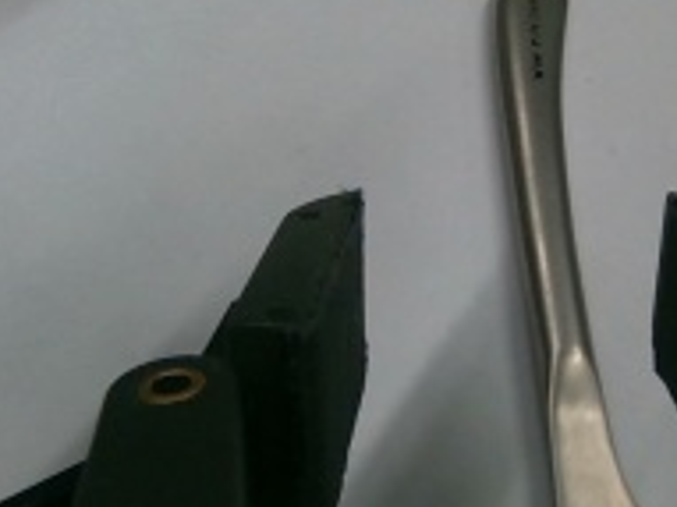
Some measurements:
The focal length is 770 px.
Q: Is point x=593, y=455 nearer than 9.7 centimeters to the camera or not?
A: No.
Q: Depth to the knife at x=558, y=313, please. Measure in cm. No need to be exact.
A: I'd say 14 centimeters.
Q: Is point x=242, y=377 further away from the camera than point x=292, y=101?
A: No.
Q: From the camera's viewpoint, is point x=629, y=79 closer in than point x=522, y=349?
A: No.
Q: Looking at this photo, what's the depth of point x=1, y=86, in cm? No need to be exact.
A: 16 centimeters, roughly.
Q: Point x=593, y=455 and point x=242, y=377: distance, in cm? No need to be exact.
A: It's about 8 centimeters.
